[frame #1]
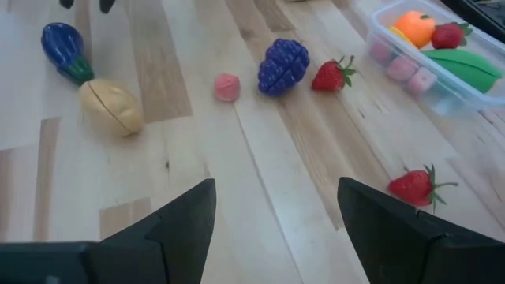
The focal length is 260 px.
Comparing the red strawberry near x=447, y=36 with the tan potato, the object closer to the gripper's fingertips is the tan potato.
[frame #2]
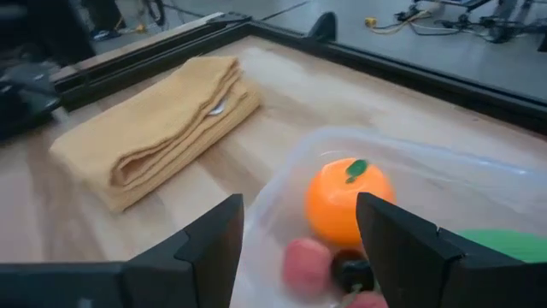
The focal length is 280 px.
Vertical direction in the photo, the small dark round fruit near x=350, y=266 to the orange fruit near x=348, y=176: up.
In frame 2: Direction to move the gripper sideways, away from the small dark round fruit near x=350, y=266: left.
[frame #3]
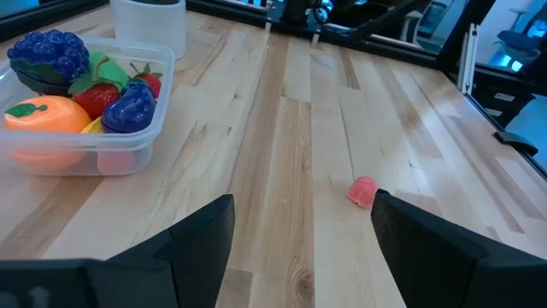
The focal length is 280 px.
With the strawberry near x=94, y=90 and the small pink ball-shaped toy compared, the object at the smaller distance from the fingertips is the small pink ball-shaped toy.
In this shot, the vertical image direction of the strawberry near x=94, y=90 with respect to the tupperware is up.
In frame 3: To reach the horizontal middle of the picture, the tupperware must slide right.
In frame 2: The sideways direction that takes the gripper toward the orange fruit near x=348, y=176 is right.
